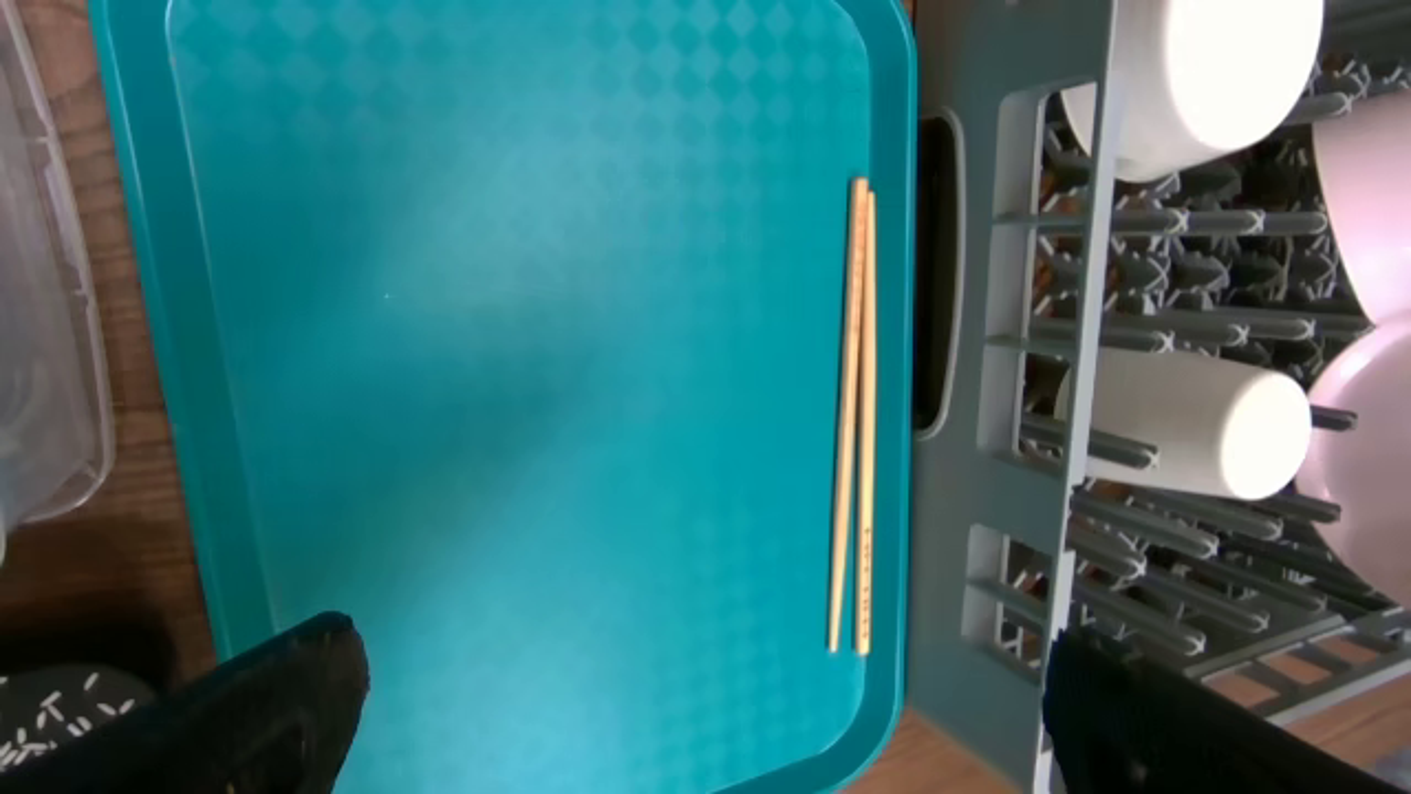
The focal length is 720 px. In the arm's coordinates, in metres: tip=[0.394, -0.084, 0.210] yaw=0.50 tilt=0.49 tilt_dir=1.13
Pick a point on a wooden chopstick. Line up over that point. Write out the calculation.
Wooden chopstick: at (860, 184)
Going straight down, the gripper lands at: (494, 396)
Error right in the image ≈ 0.168 m
Error up in the image ≈ 0.091 m
Image right, in the arm's axes = (cos(yaw), sin(yaw)) = (cos(0.50), sin(0.50)) = (0.878, 0.479)
Image up, in the arm's axes = (-sin(yaw), cos(yaw)) = (-0.479, 0.878)
Move = error right × image right + error up × image up = 0.168 × (0.878, 0.479) + 0.091 × (-0.479, 0.878) = (0.104, 0.160) m
Target = tip + move = (0.394, -0.084) + (0.104, 0.160) = (0.498, 0.076) m
Length of the move = √(0.104² + 0.160²) = 0.191 m
Lined up already (within 0.02 m)? 0.191 ≥ 0.02, so no
